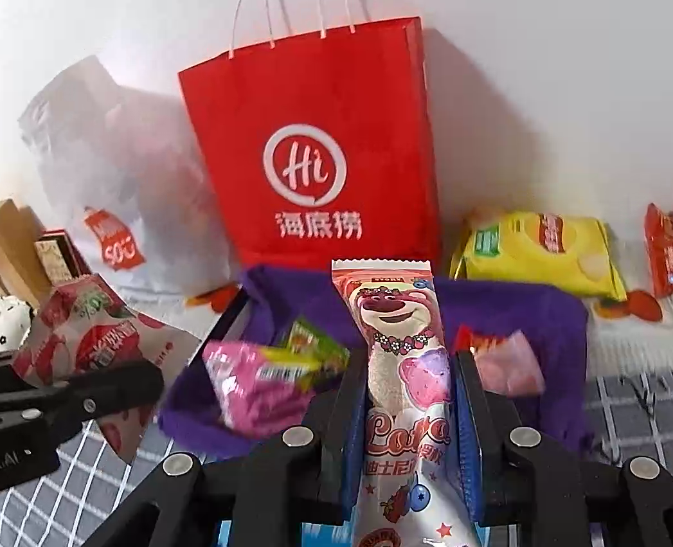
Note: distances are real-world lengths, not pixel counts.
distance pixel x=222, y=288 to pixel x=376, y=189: 25.9 centimeters
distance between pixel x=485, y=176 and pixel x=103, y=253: 50.1 centimeters
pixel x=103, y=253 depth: 47.1 centimeters
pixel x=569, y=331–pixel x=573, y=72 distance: 26.6 centimeters
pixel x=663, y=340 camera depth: 28.7 centimeters
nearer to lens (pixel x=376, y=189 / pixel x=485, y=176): pixel x=376, y=189
